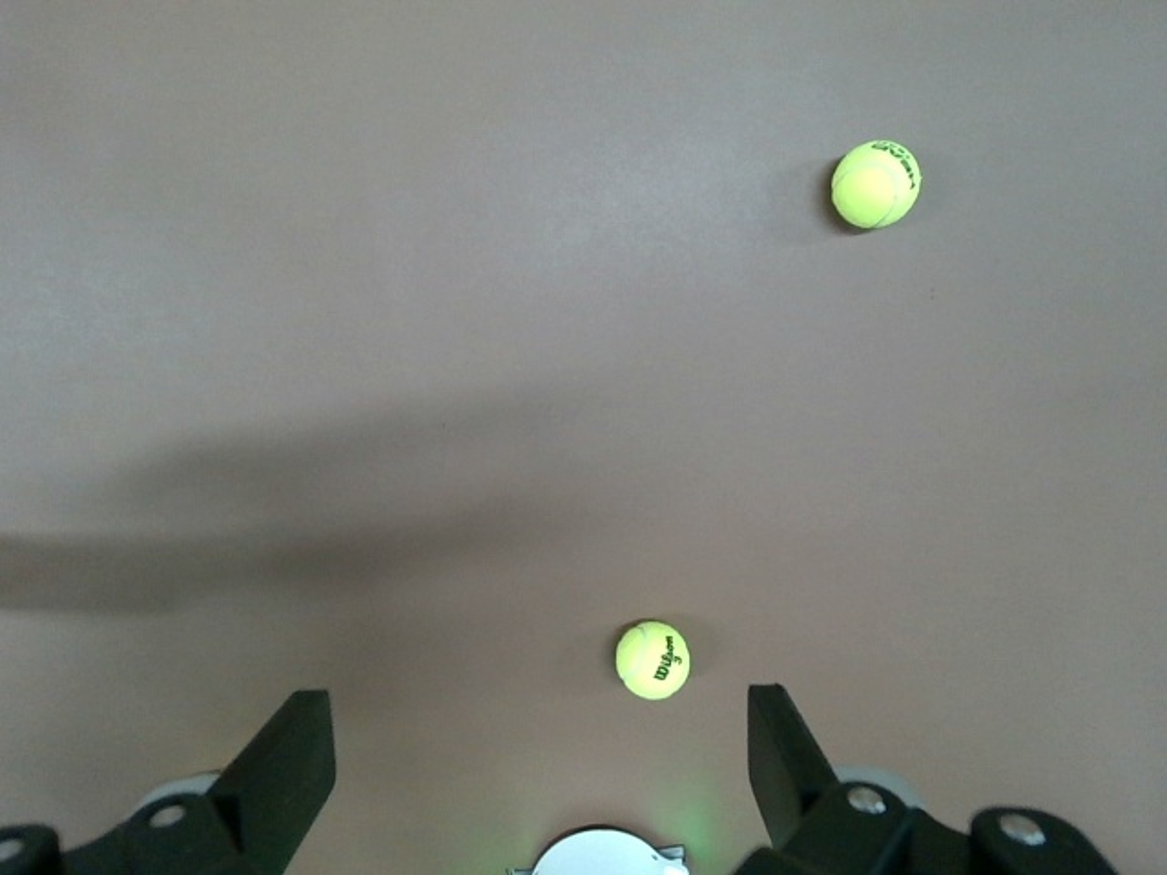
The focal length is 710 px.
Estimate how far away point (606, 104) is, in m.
0.577
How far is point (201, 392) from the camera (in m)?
0.619
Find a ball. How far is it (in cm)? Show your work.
Position in the image: (877, 177)
Opposite edges: (846, 154), (905, 214)
Span in pixels = sqrt((905 - 846)^2 + (214 - 154)^2) = 84 px
Actual span: about 6.8 cm
Depth = focal length * actual span / span in pixels = 710 * 6.8 / 84 = 57.5 cm
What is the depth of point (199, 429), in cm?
62.6
